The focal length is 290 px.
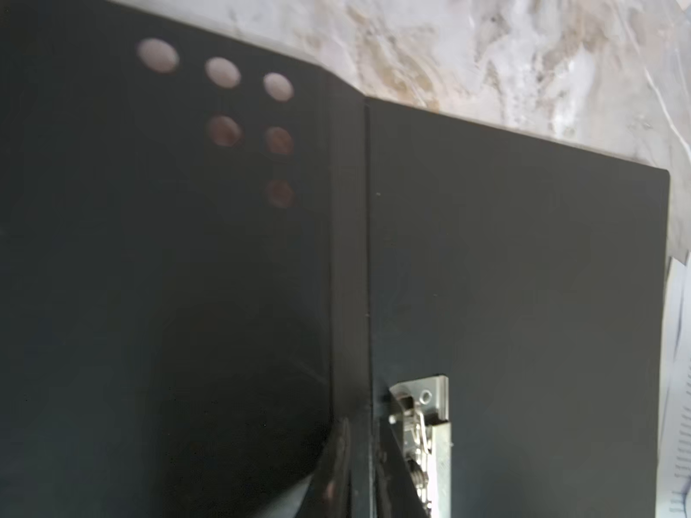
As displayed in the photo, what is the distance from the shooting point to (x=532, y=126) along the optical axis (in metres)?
0.150

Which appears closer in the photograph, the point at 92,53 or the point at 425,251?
the point at 92,53

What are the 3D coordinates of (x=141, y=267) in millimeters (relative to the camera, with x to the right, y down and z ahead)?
(-53, 2, 80)

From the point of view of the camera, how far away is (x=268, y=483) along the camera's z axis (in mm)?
89

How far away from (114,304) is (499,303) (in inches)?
5.56

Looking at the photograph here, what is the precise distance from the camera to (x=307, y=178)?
9.8cm

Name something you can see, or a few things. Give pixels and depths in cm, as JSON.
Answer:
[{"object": "clip", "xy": [426, 431], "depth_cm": 10.8}]

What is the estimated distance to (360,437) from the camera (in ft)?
0.329

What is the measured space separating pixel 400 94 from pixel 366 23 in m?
0.026

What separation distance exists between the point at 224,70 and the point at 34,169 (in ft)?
0.169

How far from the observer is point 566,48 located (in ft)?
0.540

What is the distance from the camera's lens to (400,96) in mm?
117

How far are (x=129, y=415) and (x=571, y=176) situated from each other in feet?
0.698

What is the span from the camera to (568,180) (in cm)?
15.4

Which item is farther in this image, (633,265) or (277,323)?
(633,265)

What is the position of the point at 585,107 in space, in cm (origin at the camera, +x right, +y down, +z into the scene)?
(14.5, -8.5, 17.1)

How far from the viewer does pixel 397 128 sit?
113 mm
